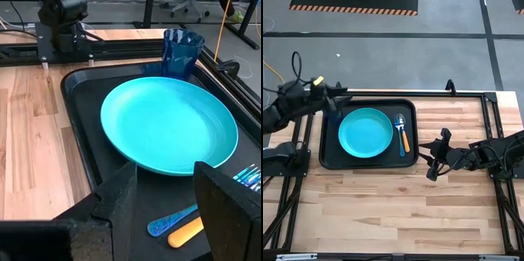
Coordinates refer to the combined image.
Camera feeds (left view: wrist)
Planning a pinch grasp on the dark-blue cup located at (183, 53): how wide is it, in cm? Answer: 7.8 cm
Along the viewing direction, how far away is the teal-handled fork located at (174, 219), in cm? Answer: 32.7 cm
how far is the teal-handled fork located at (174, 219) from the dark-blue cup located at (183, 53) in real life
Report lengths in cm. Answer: 33.3 cm
